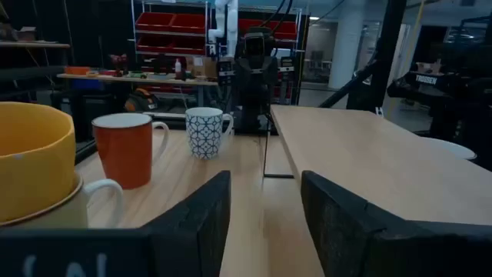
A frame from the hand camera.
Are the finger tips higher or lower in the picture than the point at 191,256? The finger tips are higher in the picture.
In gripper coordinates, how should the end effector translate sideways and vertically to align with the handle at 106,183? It's 17.4 cm left and 8.8 cm down.
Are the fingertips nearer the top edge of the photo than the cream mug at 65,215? Yes.
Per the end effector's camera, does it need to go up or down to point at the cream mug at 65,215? Should be down.
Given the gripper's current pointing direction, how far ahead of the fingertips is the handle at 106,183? 15.5 cm or so.
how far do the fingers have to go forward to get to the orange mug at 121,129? 28.1 cm.
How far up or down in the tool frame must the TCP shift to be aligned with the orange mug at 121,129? It's 6.3 cm down in the gripper's frame.
